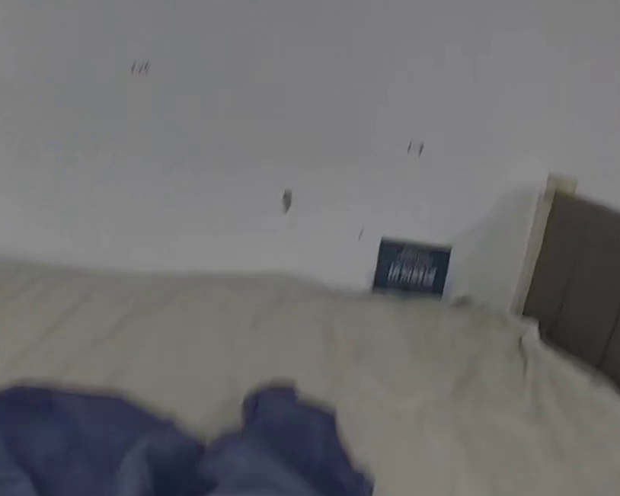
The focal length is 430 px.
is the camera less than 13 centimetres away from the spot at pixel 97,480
No.
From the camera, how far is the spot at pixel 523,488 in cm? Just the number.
39.5
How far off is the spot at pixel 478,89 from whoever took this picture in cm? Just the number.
92.4
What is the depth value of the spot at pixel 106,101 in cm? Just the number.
87.1
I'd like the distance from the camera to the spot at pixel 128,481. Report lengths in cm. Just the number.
31.1
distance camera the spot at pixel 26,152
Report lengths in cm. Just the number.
87.6
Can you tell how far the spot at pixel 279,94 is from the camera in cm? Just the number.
90.2
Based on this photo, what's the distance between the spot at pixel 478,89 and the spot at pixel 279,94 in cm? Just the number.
44.7
